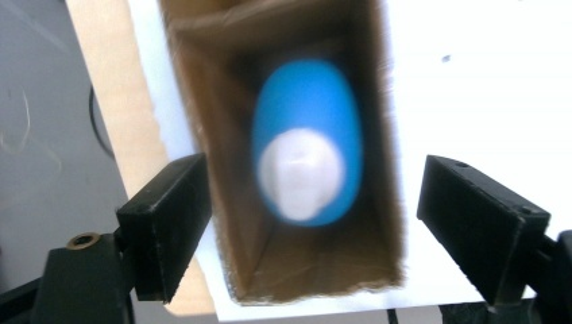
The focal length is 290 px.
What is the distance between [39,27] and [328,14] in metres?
1.30

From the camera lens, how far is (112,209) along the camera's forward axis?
44.77 inches

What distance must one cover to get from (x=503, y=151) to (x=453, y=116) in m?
0.06

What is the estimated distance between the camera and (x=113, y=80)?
1.133 ft

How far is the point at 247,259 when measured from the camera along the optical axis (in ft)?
0.61

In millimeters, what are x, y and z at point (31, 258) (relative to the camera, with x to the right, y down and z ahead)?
(-1101, 416, 1257)

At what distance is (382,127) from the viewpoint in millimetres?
138

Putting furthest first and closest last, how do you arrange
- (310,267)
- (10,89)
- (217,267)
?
1. (10,89)
2. (217,267)
3. (310,267)

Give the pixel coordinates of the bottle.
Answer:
(306, 168)

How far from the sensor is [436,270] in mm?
312

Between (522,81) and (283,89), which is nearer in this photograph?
(283,89)

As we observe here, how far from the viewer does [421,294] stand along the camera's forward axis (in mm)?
321

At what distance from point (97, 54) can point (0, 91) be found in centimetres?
116.2

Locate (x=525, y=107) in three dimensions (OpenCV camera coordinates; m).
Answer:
(0.219, -0.050, 0.266)

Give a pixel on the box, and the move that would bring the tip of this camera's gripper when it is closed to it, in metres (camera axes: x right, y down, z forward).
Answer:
(381,122), offset (0.035, -0.026, 0.024)

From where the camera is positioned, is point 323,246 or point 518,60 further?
point 518,60

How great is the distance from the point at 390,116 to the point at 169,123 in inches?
10.43

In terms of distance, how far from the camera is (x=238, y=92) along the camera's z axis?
0.731 ft

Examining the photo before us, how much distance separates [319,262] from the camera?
18.8 centimetres
